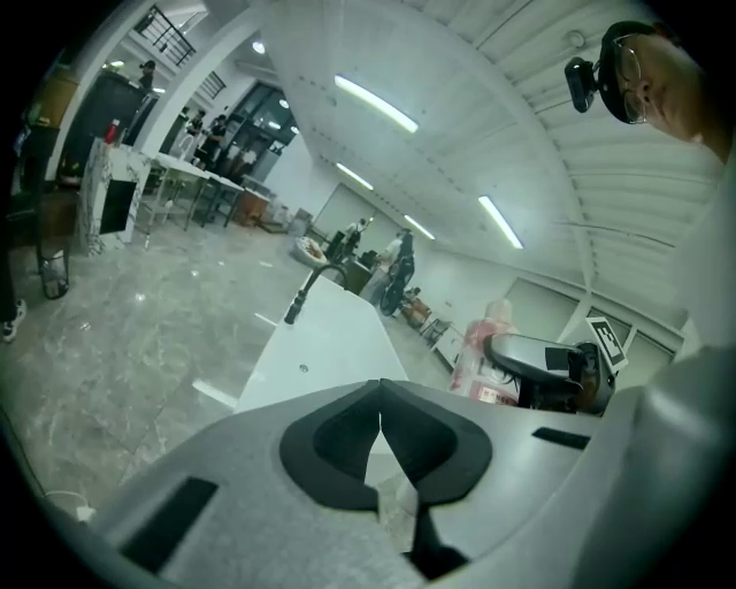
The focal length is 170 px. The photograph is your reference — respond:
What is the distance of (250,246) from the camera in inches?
102.98

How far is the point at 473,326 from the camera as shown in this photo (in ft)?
0.536

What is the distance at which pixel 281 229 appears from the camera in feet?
15.718

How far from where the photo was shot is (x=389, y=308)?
2.298 meters

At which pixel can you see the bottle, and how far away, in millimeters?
(483, 358), 134 millimeters

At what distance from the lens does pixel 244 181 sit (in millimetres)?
4270

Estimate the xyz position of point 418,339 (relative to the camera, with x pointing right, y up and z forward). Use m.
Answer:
(1.094, -1.097, 4.059)

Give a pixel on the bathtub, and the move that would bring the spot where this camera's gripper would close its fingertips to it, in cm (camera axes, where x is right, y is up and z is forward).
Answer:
(328, 346), offset (-21.6, -19.2, 67.4)

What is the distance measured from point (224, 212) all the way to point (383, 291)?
3526mm

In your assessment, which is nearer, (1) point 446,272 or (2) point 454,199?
(2) point 454,199

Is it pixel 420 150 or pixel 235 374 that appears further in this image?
pixel 420 150

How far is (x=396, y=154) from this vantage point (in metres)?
2.867

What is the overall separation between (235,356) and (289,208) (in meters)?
5.324

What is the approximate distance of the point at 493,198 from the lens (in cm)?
227.2

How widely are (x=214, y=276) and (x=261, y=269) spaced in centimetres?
82.3

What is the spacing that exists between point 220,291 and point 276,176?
5222 millimetres

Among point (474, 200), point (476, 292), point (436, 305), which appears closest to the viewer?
point (474, 200)

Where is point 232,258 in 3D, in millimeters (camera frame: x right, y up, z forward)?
(-1859, 485, 1930)

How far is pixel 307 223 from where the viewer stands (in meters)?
5.093
